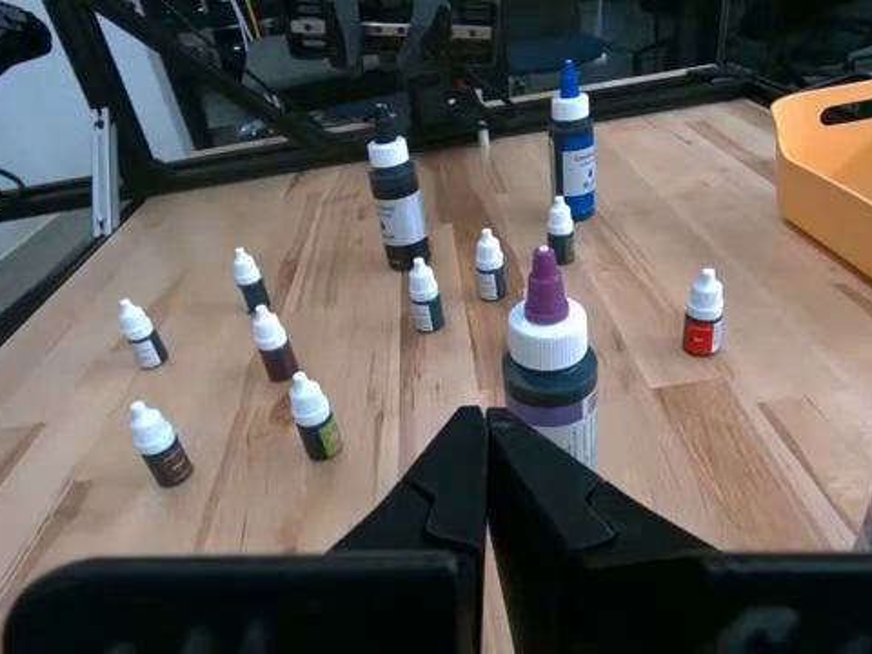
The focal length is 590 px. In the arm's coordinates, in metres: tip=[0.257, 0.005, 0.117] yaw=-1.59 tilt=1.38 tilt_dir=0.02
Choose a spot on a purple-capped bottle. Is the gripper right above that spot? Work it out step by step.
Purple-capped bottle: at (549, 371)
Spot straight below the gripper: below the image
Error right in the image ~ 0.020 m
Error up in the image ~ 0.079 m
Image right, in the arm's axes = (cos(yaw), sin(yaw)) = (cos(-1.59), sin(-1.59)) = (-0.019, -1.000)
Image up, in the arm's axes = (-sin(yaw), cos(yaw)) = (1.000, -0.019)
Move = error right * image right + error up * image up = 0.020 * (-0.019, -1.000) + 0.079 * (1.000, -0.019) = (0.079, -0.022) m
Target = tip + move = (0.257, 0.005) + (0.079, -0.022) = (0.336, -0.017) m
Length of the move = sqrt(0.079**2 + (-0.022)**2) = 0.082 m
Lined up (within 0.02 m)? 0.082 >= 0.02, so no
